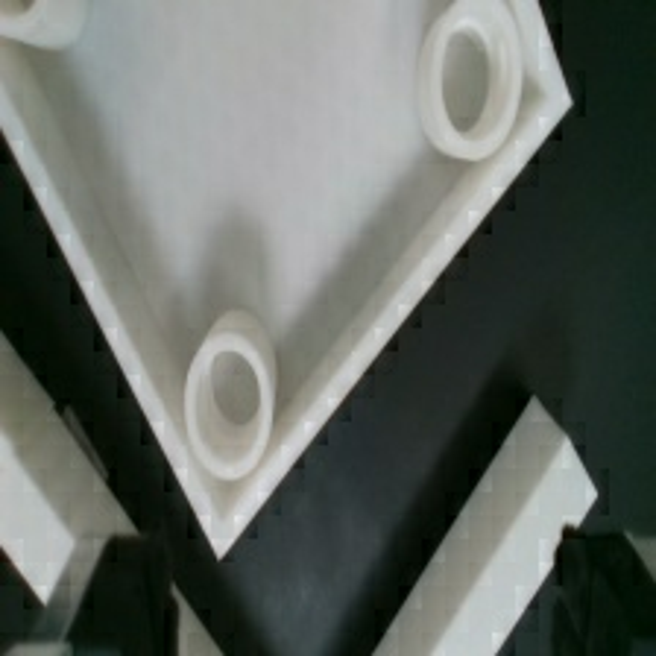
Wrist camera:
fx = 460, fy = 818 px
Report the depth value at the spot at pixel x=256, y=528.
Looks like 21.2 cm.
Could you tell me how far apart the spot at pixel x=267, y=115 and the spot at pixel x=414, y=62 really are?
approx 6.1 cm
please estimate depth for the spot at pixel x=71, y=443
It's 19.9 cm away.
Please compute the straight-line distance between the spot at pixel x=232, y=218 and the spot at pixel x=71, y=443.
Around 8.8 cm.
